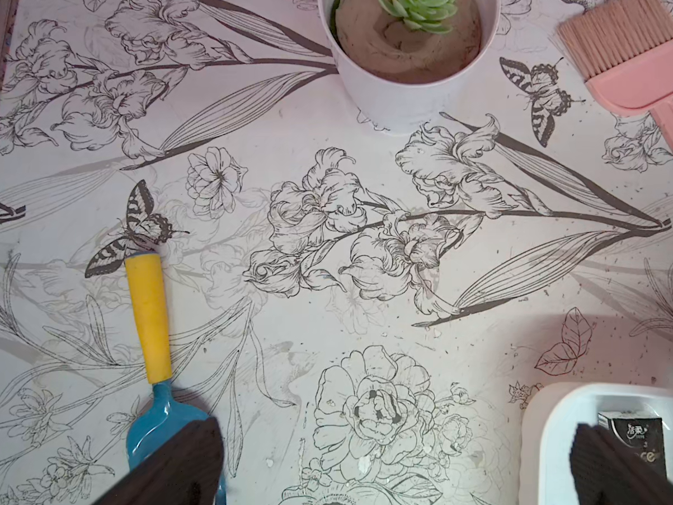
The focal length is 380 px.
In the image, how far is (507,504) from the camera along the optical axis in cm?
31.6

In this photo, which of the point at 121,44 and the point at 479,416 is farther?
the point at 121,44

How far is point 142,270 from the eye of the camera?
0.350m

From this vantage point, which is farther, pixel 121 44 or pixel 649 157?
pixel 121 44

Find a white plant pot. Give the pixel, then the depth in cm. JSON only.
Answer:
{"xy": [406, 18], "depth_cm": 24.9}

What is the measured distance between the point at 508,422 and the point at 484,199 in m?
0.192

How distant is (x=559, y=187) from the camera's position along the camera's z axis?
336 mm

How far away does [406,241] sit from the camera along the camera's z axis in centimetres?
34.8

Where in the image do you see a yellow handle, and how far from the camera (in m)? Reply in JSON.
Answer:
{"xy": [149, 320], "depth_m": 0.347}

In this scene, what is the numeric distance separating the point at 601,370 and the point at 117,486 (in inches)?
14.69

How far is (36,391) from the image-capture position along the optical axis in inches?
14.60

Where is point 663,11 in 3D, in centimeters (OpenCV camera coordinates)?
(34.6, -24.0, 33.3)

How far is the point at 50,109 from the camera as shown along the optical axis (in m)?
0.399

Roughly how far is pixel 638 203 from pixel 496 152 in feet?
0.492

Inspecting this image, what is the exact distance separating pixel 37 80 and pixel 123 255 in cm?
18.2

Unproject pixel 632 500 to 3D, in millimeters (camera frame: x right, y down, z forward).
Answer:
(59, 46, 68)

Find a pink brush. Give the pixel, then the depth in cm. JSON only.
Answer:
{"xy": [630, 58], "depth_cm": 33.3}

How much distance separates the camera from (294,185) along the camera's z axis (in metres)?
0.366

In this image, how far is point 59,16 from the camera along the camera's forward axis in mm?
410

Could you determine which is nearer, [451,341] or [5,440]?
[451,341]
